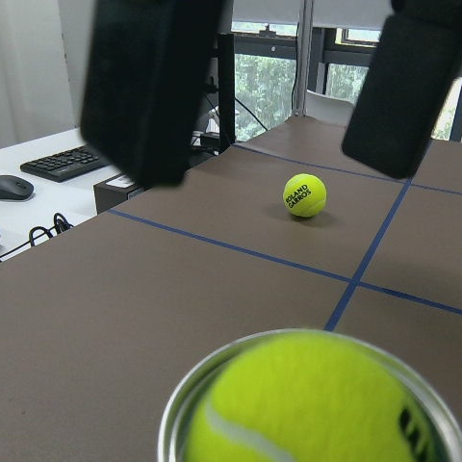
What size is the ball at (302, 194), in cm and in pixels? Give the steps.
Actual size ≈ 6.8 cm
Edge pixels: (284, 190), (326, 200)
Size in the image = sqrt((326 - 284)^2 + (200 - 190)^2) = 43 px
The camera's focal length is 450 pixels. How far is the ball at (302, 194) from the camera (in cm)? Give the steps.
Distance = focal length * actual size / size in the image = 450 * 6.8 / 43 = 71.2 cm
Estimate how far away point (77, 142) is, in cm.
132.1
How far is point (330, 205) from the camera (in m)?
0.764
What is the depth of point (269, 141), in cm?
108.9
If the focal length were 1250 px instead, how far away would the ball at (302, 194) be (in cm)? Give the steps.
Distance = focal length * actual size / size in the image = 1250 * 6.8 / 43 = 197.7 cm
